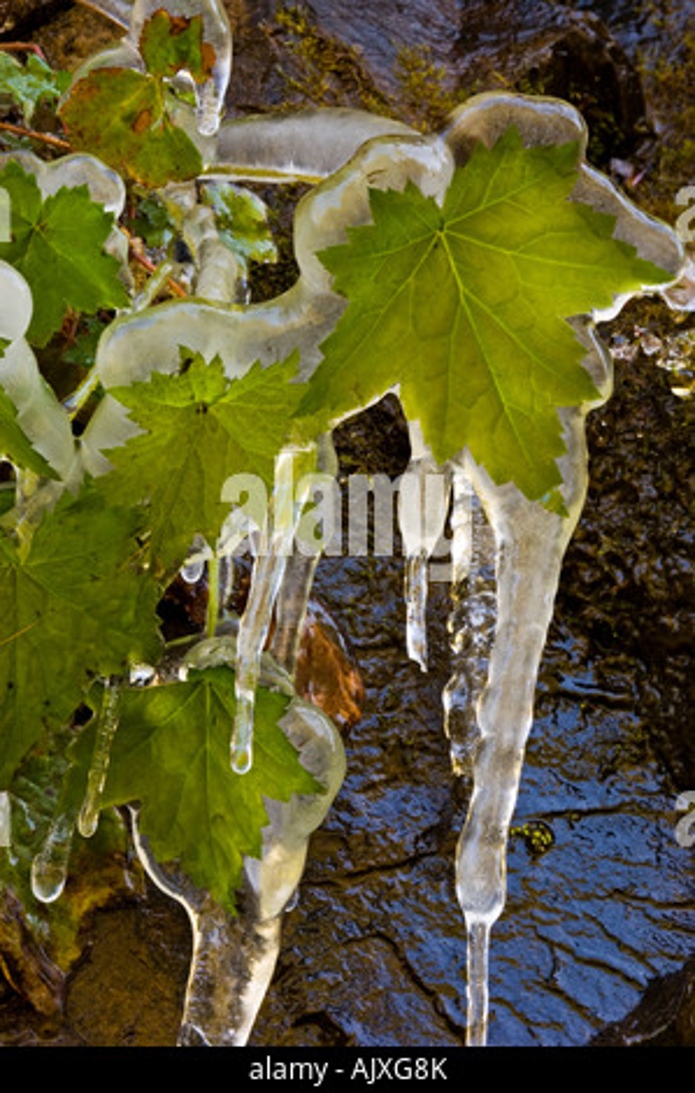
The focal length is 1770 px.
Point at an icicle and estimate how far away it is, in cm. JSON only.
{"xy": [505, 691], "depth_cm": 40.6}
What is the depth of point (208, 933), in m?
0.469
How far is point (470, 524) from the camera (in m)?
0.443
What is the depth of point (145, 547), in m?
0.402
